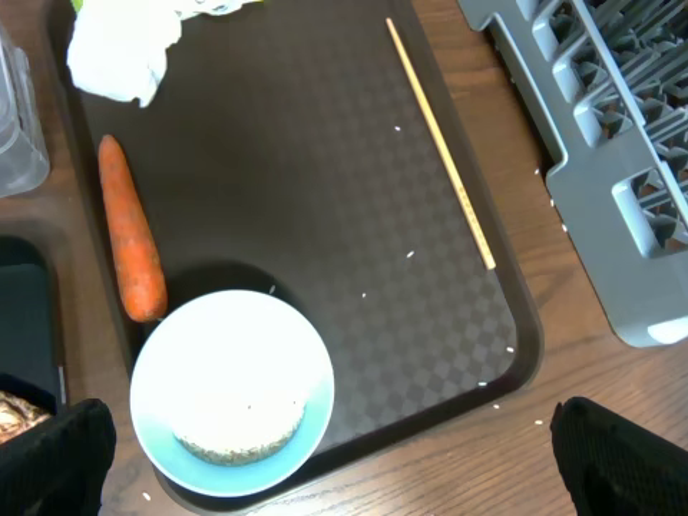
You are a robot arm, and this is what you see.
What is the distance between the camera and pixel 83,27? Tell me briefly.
It's roughly 32.8 cm from the lens.
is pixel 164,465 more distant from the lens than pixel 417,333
no
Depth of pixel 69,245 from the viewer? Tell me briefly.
31.8 cm or so.
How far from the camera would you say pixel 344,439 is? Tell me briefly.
It's 33.2 cm away.
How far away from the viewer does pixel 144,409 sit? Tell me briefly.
Approximately 26.9 cm.
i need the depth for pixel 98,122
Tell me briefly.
I'd say 34.0 cm.
